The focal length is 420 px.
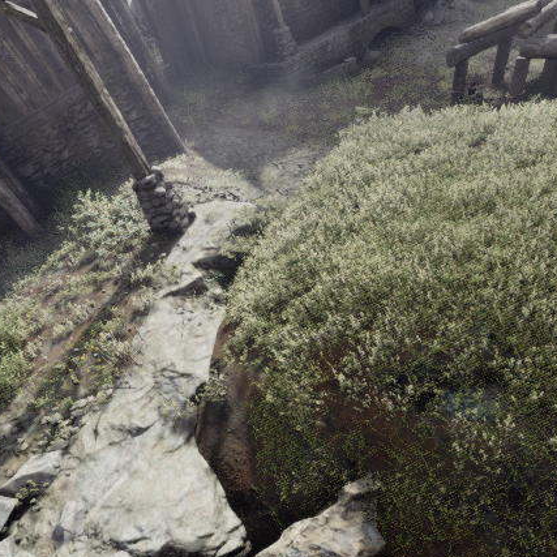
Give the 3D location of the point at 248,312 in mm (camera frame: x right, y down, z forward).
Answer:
(-446, 520, 6139)

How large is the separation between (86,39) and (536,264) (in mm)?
13281

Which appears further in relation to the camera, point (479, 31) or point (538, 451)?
point (479, 31)

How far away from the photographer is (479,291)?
4499mm

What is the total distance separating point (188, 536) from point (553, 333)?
4219 mm

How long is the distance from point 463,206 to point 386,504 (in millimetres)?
3640

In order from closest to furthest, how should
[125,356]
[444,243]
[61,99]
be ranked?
[444,243], [125,356], [61,99]

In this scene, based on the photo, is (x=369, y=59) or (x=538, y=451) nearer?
(x=538, y=451)

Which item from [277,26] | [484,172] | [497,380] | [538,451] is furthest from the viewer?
[277,26]

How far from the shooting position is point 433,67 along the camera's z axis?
1850 cm

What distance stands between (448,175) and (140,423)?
5328mm

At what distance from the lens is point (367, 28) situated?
2079cm

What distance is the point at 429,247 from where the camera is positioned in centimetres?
521

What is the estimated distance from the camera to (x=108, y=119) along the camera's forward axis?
25.8ft

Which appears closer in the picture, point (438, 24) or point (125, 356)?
point (125, 356)

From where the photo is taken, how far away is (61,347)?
6.79 m

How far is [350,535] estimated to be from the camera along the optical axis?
384 centimetres

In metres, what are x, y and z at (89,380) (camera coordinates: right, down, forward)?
(-2.84, 1.55, 6.18)

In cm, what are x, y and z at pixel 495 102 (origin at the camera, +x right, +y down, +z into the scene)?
(766, -617, 1519)

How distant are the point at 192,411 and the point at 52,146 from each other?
35.7 feet

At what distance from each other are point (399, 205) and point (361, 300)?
1626 millimetres

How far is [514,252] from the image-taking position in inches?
183

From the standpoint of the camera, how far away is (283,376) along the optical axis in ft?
16.2
